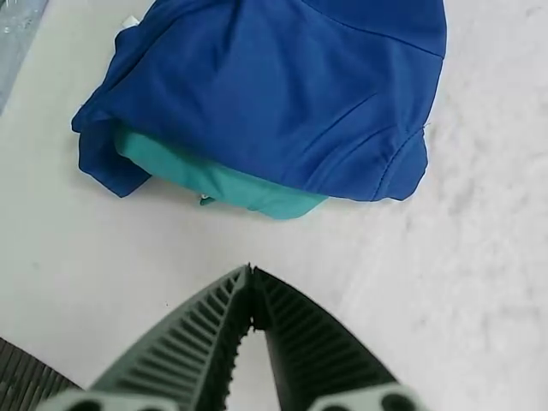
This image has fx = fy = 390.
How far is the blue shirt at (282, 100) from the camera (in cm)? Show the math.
Actual span ≈ 22.8 cm
Edge pixels: (87, 100), (432, 100)
Span in the image = 432 - 87 = 345 px
Distance from the camera = focal length * actual span / span in the image = 390 * 22.8 / 345 = 25.8 cm
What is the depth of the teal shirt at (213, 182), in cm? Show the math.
Actual span ≈ 13.8 cm
Edge pixels: (115, 147), (304, 214)
Span in the image = sqrt((304 - 115)^2 + (214 - 147)^2) = 201 px
Distance from the camera = focal length * actual span / span in the image = 390 * 13.8 / 201 = 26.8 cm
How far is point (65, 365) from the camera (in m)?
0.321
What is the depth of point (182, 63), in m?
0.242
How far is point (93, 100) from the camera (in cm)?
25.1
